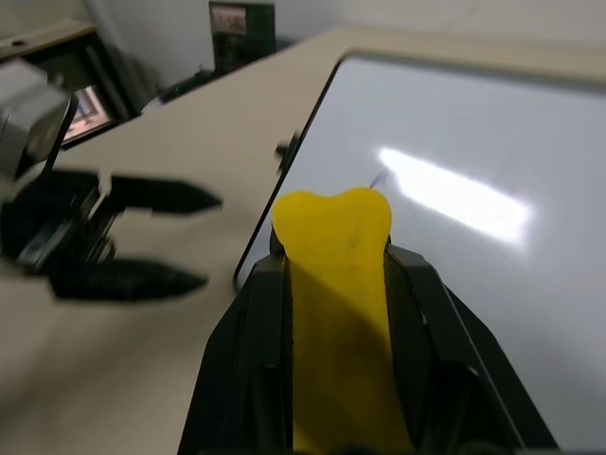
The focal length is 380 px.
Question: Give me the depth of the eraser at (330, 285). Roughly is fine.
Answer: 9 centimeters.

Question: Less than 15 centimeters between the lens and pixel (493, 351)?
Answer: Yes.

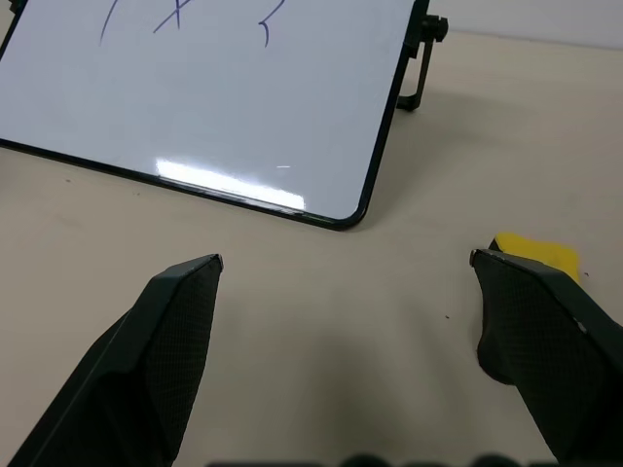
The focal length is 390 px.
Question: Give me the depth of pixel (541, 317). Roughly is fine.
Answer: 7 centimeters.

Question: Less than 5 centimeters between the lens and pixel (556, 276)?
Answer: No.

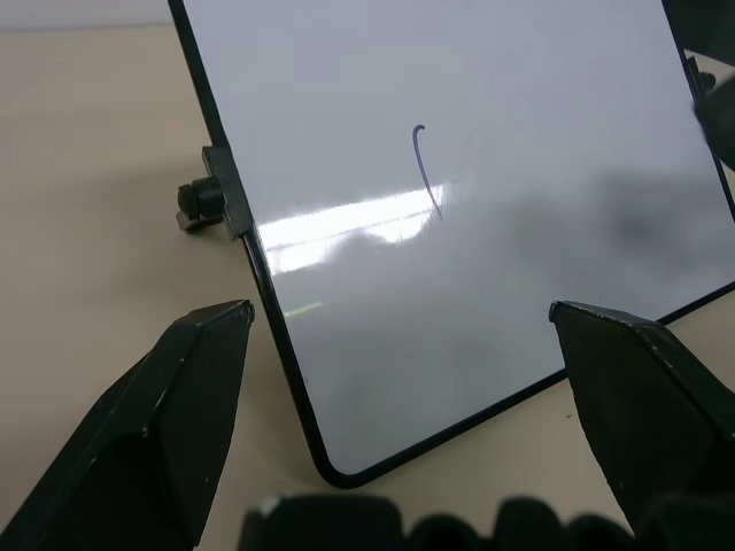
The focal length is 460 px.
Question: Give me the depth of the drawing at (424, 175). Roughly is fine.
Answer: 19 centimeters.

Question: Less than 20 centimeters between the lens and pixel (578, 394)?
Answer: Yes.

